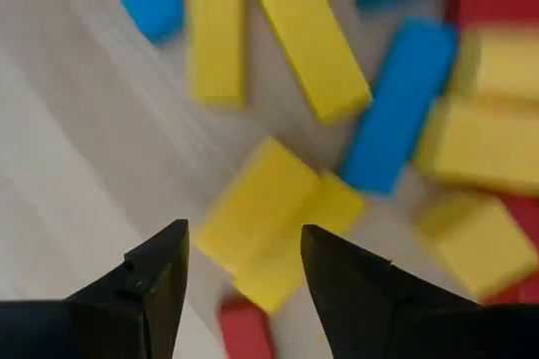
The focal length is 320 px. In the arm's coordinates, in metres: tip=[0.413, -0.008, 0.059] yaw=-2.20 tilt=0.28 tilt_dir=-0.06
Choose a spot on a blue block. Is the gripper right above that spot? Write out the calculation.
Blue block: at (415, 70)
Going straight down, the gripper lands at: (259, 217)
Offset right in the picture ≈ 0.066 m
Offset up in the picture ≈ 0.064 m
Picture right, in the arm's axes = (cos(yaw), sin(yaw)) = (cos(-2.20), sin(-2.20)) = (-0.589, -0.808)
Picture up, in the arm's axes = (-sin(yaw), cos(yaw)) = (0.808, -0.589)
Move = offset right × picture right + offset up × picture up = 0.066 × (-0.589, -0.808) + 0.064 × (0.808, -0.589) = (0.013, -0.091) m
Target = tip + move = (0.413, -0.008) + (0.013, -0.091) = (0.426, -0.099) m
Length of the move = √(0.013² + (-0.091)²) = 0.092 m
Lined up (within 0.02 m)? 0.092 ≥ 0.02, so no
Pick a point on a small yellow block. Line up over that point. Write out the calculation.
Small yellow block: at (477, 242)
Going straight down, the gripper lands at: (259, 217)
Offset right in the picture ≈ 0.087 m
Offset up in the picture ≈ -0.008 m
Picture right, in the arm's axes = (cos(yaw), sin(yaw)) = (cos(-2.20), sin(-2.20)) = (-0.589, -0.808)
Picture up, in the arm's axes = (-sin(yaw), cos(yaw)) = (0.808, -0.589)
Move = offset right × picture right + offset up × picture up = 0.087 × (-0.589, -0.808) + (-0.008) × (0.808, -0.589) = (-0.058, -0.066) m
Target = tip + move = (0.413, -0.008) + (-0.058, -0.066) = (0.355, -0.074) m
Length of the move = √((-0.058)² + (-0.066)²) = 0.088 m
Already lined up (within 0.02 m)? 0.088 ≥ 0.02, so no
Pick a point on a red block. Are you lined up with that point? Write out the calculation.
Red block: at (243, 318)
Going straight down, the gripper lands at: (259, 217)
Offset right in the picture ≈ -0.010 m
Offset up in the picture ≈ -0.056 m
Picture right, in the arm's axes = (cos(yaw), sin(yaw)) = (cos(-2.20), sin(-2.20)) = (-0.589, -0.808)
Picture up, in the arm's axes = (-sin(yaw), cos(yaw)) = (0.808, -0.589)
Move = offset right × picture right + offset up × picture up = -0.010 × (-0.589, -0.808) + (-0.056) × (0.808, -0.589) = (-0.039, 0.041) m
Target = tip + move = (0.413, -0.008) + (-0.039, 0.041) = (0.374, 0.033) m
Length of the move = √((-0.039)² + 0.041²) = 0.057 m
Lined up (within 0.02 m)? 0.057 ≥ 0.02, so no
